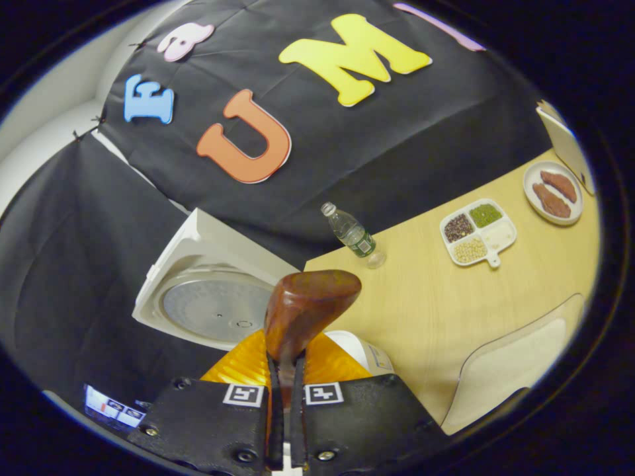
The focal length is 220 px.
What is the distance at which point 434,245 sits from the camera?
0.464m

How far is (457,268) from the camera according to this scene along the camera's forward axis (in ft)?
1.230

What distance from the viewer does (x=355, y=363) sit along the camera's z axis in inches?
3.57

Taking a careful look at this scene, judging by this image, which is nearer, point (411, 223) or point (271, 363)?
point (271, 363)

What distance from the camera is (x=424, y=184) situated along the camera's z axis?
564 millimetres

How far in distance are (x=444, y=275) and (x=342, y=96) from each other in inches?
22.07

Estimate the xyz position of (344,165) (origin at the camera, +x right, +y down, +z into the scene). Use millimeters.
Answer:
(87, -241, 592)

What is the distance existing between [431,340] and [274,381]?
352 mm

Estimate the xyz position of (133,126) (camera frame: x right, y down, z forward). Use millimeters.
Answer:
(-737, -557, 509)

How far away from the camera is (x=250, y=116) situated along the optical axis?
0.527 metres

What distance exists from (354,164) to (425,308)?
18.40 inches

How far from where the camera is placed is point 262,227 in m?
0.770

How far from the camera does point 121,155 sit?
576mm

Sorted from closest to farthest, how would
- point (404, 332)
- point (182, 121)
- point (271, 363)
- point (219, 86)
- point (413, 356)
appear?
point (271, 363) < point (413, 356) < point (404, 332) < point (219, 86) < point (182, 121)

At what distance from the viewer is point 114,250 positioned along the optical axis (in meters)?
0.705

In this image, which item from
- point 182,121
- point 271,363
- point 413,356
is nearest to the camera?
point 271,363

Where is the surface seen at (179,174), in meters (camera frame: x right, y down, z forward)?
(-0.506, -0.281, 0.641)

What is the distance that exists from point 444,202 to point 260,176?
1.978 feet

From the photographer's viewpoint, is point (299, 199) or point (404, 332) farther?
point (299, 199)

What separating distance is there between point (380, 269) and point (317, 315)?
0.501 metres

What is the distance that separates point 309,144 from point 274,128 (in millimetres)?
119

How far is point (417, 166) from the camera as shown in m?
0.537
